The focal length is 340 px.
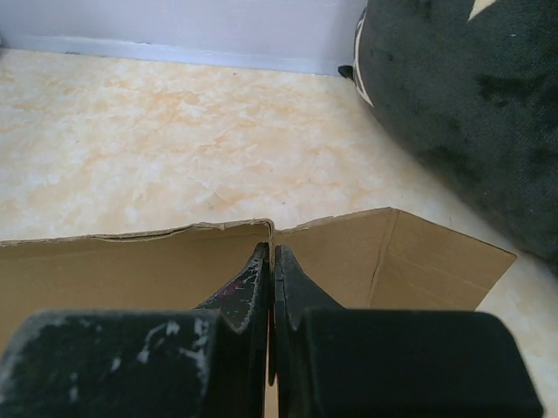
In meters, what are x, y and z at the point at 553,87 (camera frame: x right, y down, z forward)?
(0.188, -0.085, 0.231)

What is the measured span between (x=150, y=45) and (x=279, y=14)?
0.234m

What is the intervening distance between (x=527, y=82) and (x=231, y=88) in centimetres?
38.6

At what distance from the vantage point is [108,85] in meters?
0.535

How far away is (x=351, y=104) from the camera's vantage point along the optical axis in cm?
49.2

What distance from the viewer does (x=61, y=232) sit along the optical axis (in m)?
0.397

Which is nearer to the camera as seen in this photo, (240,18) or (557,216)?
(557,216)

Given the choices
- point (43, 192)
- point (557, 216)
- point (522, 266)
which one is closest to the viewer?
point (557, 216)

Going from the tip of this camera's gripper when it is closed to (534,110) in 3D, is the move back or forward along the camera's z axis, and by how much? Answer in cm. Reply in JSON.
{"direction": "forward", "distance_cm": 9.5}

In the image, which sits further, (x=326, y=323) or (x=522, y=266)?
(x=522, y=266)

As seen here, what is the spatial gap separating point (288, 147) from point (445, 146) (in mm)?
199

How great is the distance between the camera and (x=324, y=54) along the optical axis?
1.748 ft

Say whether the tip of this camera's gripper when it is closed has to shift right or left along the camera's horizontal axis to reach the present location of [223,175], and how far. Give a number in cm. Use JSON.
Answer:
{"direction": "left", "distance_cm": 6.6}

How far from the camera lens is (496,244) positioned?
37.1 centimetres

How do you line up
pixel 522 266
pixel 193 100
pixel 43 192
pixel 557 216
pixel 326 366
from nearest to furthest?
pixel 326 366
pixel 557 216
pixel 522 266
pixel 43 192
pixel 193 100

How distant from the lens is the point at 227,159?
44.6 cm

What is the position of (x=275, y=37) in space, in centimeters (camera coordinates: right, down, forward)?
(-0.6, -27.1, 52.9)

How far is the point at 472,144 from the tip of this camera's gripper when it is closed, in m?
0.236

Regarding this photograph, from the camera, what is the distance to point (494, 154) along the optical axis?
279mm

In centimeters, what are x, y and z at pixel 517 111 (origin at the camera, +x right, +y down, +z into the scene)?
(17.8, -7.5, 25.2)

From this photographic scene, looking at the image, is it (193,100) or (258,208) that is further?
(193,100)

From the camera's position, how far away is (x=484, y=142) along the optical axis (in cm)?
28.2

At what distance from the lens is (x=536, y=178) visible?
262 millimetres

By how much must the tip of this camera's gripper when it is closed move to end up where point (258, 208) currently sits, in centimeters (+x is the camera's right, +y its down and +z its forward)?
(-2.0, -2.4, 25.7)

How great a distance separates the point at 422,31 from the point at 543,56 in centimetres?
9.9

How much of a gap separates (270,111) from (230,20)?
6.52 inches

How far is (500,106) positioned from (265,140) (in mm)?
277
